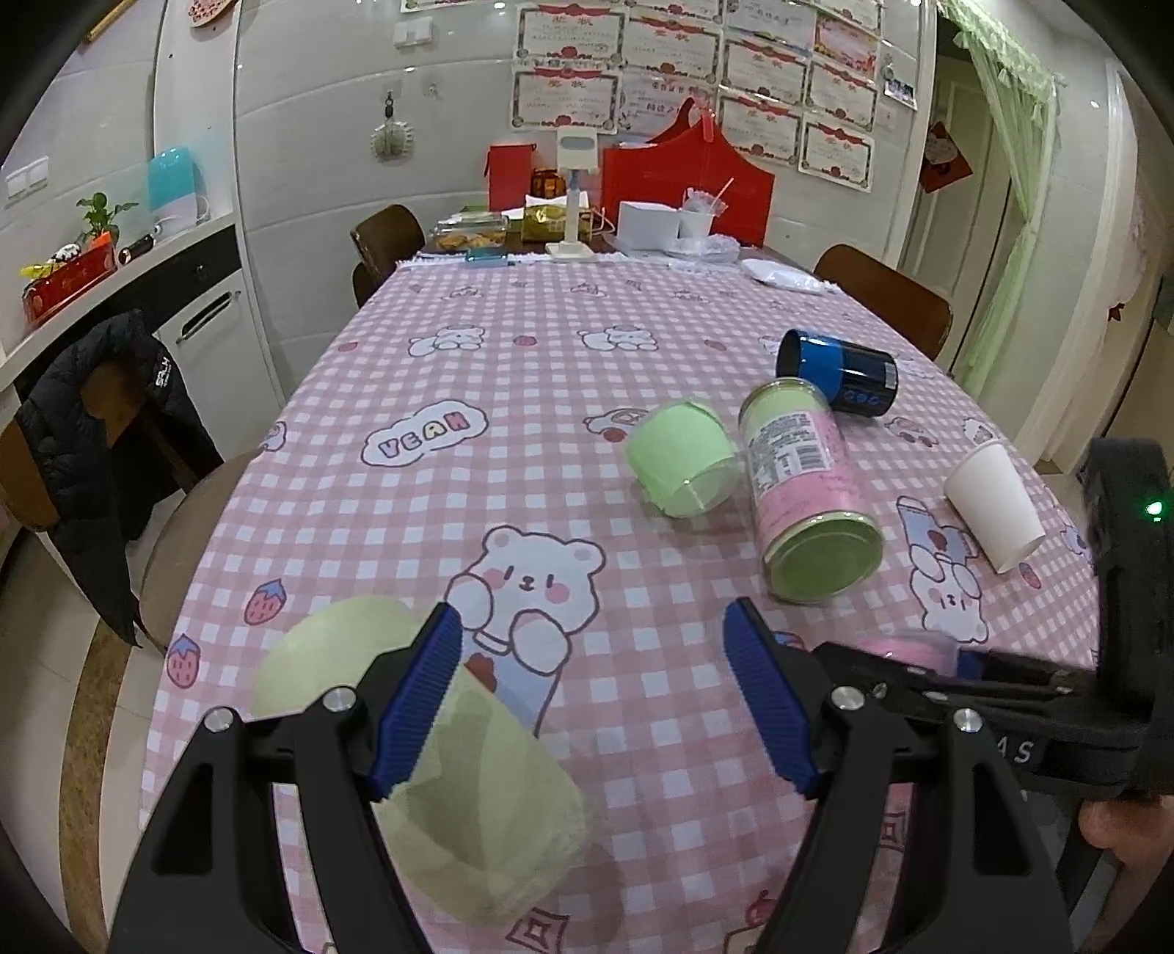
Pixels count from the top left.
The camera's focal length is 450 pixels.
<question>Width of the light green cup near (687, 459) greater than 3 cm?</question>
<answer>Yes.</answer>
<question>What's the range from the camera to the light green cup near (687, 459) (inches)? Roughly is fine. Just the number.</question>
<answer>9</answer>
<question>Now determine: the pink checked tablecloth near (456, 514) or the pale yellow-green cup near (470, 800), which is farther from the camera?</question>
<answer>pink checked tablecloth</answer>
